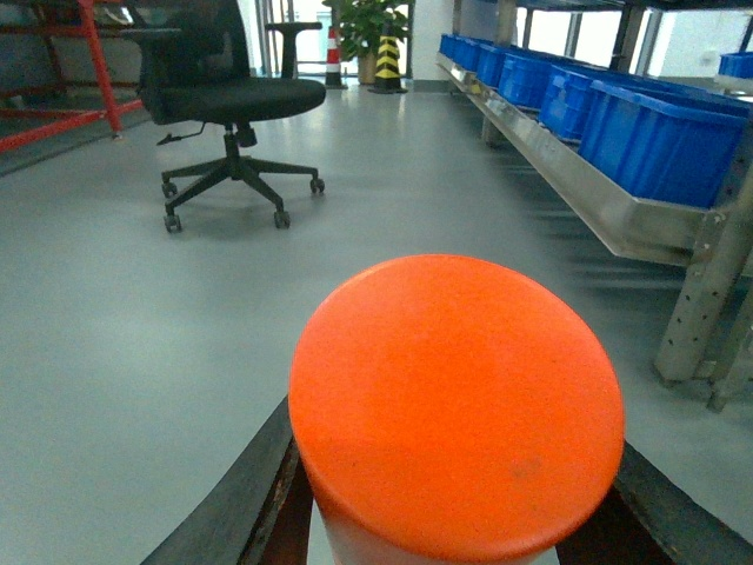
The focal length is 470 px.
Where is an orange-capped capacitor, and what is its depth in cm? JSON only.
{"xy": [457, 406], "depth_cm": 6.1}
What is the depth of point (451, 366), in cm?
6.3
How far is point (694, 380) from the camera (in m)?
0.972
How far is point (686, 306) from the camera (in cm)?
86.1
